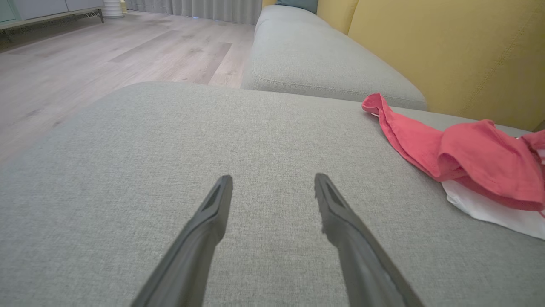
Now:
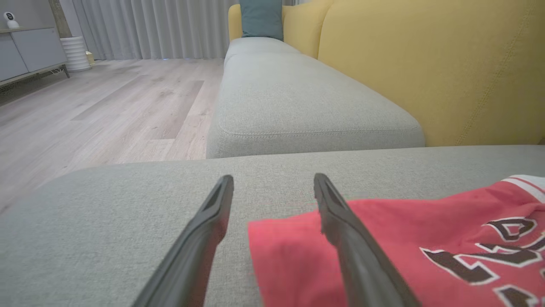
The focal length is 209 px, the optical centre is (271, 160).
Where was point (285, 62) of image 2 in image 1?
[316, 31]
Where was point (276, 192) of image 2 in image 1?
[302, 107]
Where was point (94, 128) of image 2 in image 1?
[130, 71]
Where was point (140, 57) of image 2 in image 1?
[171, 12]
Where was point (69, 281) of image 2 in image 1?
[173, 123]
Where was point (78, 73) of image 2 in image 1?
[111, 19]
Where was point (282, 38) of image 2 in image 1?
[315, 11]
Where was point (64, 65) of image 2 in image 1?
[99, 10]
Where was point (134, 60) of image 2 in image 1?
[164, 15]
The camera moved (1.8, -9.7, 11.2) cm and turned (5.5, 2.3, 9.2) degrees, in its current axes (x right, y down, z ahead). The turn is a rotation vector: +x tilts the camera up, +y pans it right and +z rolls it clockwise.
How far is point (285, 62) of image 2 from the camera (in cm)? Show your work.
In image 1: (316, 31)
Lens distortion: small
With the camera's turn undone = (316, 31) rotated by (-5.5, -2.3, -9.2) degrees = (287, 53)
Disparity in y = 53 - 62 = -9 px, too small to triangulate
Depth ~ 97.5 cm
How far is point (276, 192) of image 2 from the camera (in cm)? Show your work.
In image 1: (302, 107)
Lens distortion: small
With the camera's turn undone = (302, 107) rotated by (-5.5, -2.3, -9.2) degrees = (286, 125)
Disparity in y = 125 - 192 = -67 px
Pixels from centre = 125 - 160 = -35 px
Depth = (focal length * move down - pixels from centre * move ahead) / disparity = (209 * (-9.7) - (-35) * 11.2) / (-67) = (-2027.3 - (-392)) / (-67) = -1635.3 / (-67) = 24.4 cm
